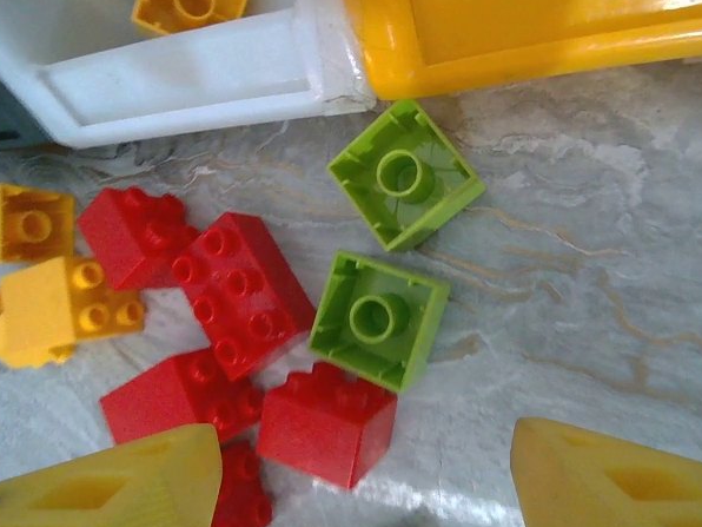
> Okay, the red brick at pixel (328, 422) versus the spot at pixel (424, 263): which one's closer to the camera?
the red brick at pixel (328, 422)
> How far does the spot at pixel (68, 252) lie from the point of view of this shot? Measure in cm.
20.8cm
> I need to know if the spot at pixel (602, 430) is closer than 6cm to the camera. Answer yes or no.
no
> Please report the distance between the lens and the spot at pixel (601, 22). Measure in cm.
9.6cm
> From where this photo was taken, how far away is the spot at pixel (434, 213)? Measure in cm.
12.2cm
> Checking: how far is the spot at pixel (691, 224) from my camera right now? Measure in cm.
11.8cm
